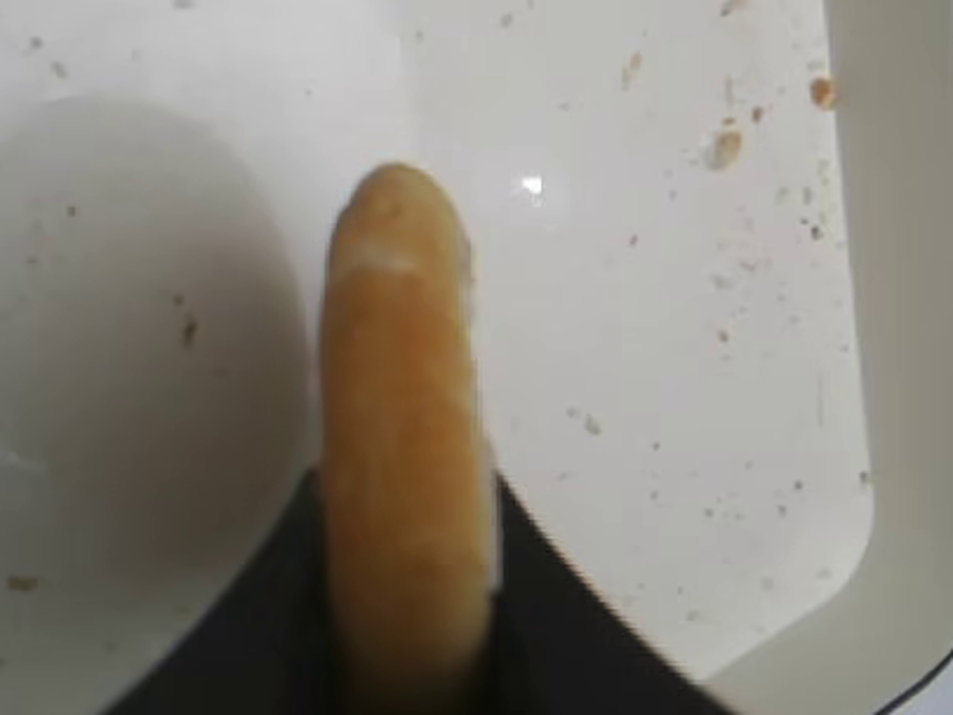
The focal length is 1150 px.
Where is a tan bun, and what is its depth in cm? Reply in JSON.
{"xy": [408, 478], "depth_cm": 8.6}
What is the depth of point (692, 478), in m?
0.237
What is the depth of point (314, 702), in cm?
7.6
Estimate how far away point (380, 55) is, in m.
0.185
